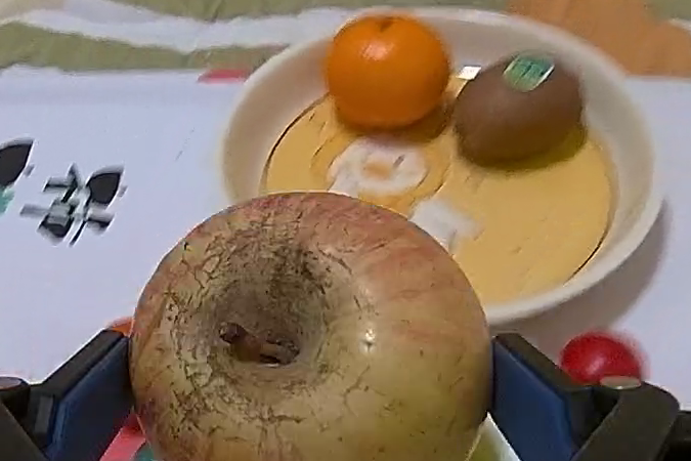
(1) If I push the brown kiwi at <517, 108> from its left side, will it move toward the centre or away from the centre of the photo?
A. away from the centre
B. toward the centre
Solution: A. away from the centre
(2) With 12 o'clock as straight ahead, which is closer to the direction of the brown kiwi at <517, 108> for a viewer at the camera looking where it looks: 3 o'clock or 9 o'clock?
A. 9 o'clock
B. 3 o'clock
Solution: B. 3 o'clock
